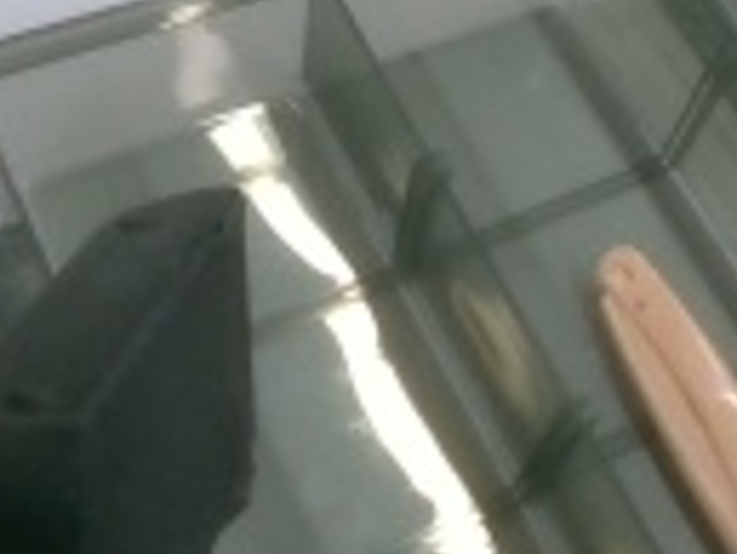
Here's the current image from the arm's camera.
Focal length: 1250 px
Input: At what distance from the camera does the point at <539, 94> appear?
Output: About 26.3cm
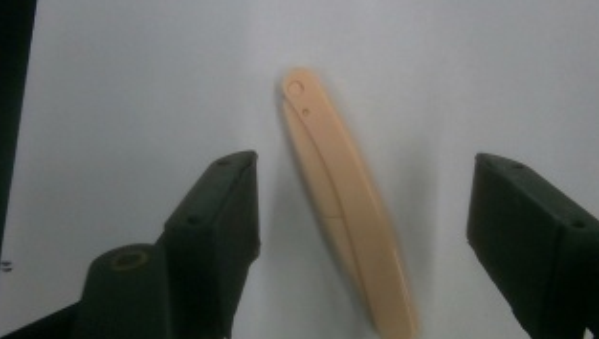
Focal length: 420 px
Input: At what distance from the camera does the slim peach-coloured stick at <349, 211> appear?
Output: About 11.3cm
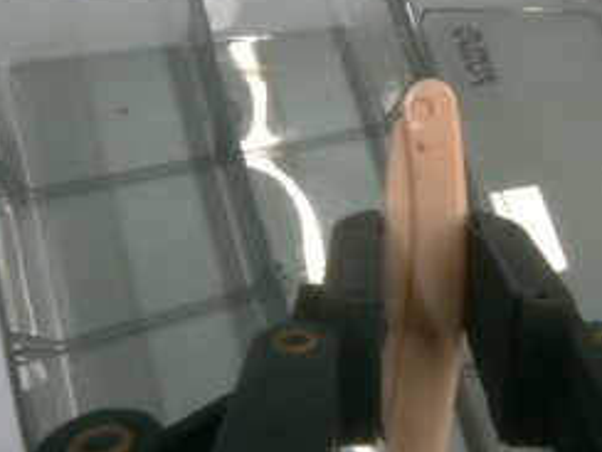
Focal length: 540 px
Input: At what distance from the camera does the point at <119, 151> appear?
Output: About 18.8cm
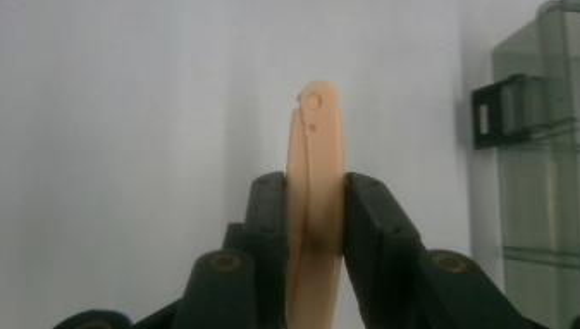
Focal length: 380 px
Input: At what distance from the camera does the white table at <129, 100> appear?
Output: About 15.6cm
